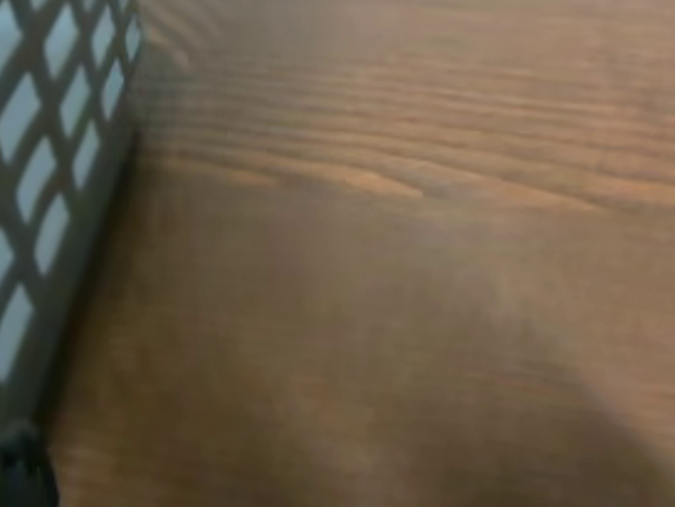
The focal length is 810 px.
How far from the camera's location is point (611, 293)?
28.1 cm

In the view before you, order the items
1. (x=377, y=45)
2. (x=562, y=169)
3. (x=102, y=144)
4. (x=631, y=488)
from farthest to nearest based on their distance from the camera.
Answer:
1. (x=377, y=45)
2. (x=562, y=169)
3. (x=102, y=144)
4. (x=631, y=488)

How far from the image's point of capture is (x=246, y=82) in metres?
0.383

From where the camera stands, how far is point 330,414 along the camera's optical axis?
0.857 feet

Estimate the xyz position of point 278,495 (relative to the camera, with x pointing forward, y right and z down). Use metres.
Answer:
(0.245, -0.016, 0.070)

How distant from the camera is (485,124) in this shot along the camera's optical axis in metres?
0.348

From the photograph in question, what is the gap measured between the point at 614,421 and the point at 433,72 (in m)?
0.194

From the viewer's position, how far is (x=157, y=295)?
0.987ft

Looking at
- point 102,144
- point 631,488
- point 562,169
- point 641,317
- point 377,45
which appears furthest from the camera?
point 377,45

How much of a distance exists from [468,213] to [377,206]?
37 mm

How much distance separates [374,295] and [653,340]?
9.8cm

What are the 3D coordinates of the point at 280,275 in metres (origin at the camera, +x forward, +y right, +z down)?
(0.301, -0.020, 0.008)

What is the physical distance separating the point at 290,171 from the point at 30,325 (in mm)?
127

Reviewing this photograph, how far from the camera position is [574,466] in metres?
0.240

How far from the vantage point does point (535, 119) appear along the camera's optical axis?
0.347 m

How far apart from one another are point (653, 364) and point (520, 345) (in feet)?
0.146

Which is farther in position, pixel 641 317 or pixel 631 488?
pixel 641 317

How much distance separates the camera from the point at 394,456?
0.249 m

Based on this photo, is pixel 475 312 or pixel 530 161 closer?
pixel 475 312

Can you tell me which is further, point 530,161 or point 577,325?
point 530,161

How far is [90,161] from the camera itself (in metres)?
0.290

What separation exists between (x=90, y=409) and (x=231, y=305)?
0.185 feet

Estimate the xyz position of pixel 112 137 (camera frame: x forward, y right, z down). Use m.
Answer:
(0.312, -0.084, -0.045)
